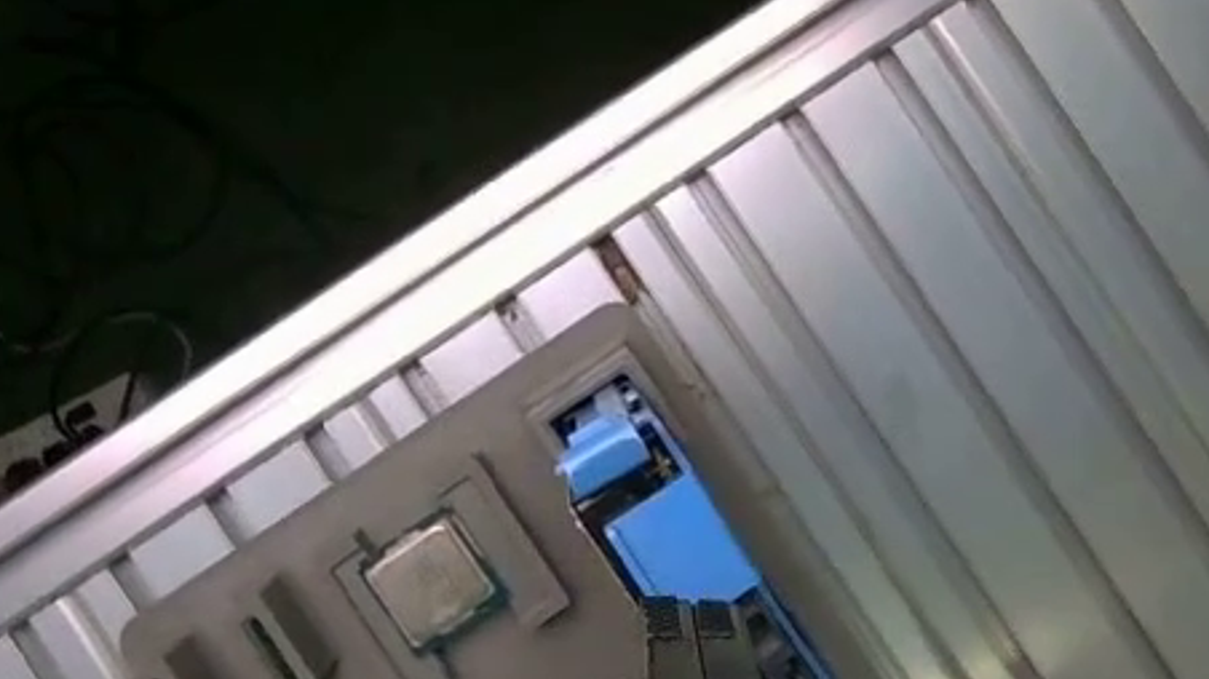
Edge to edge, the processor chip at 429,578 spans 0.033m.
